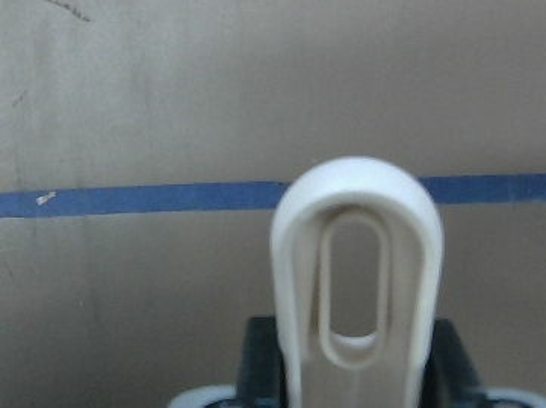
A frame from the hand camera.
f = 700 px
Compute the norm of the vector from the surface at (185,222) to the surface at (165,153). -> 25 mm
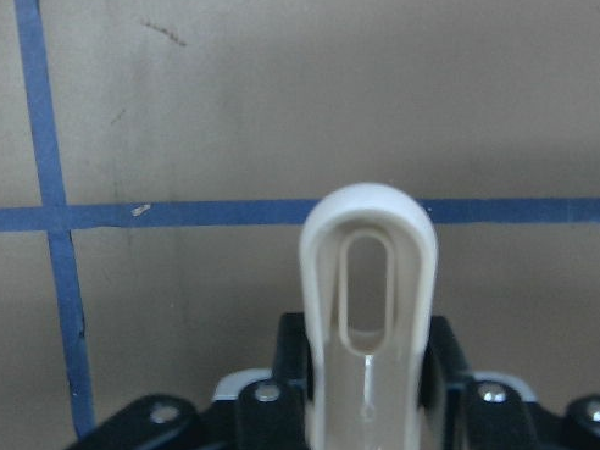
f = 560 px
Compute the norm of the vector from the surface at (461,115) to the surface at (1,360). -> 210 mm
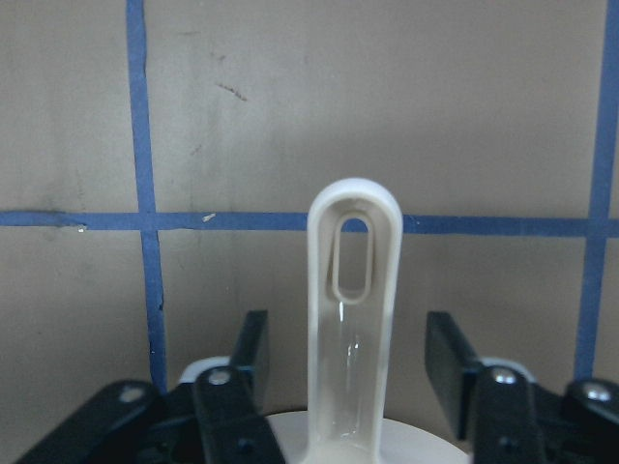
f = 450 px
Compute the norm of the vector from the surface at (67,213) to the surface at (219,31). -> 131 mm
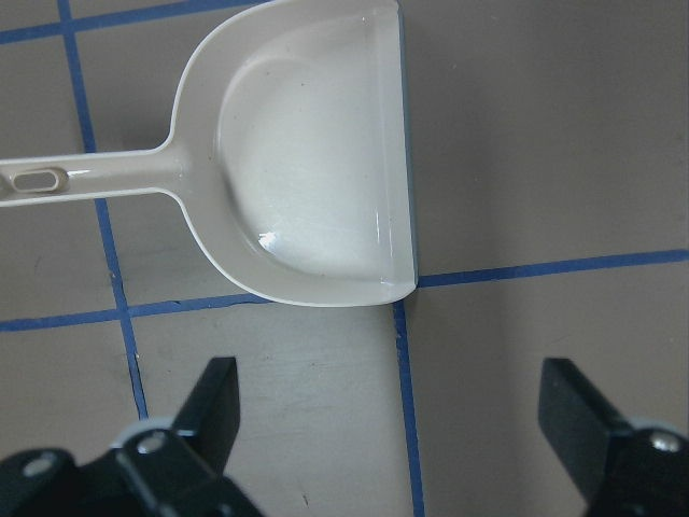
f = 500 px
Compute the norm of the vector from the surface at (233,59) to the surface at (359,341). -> 251 mm
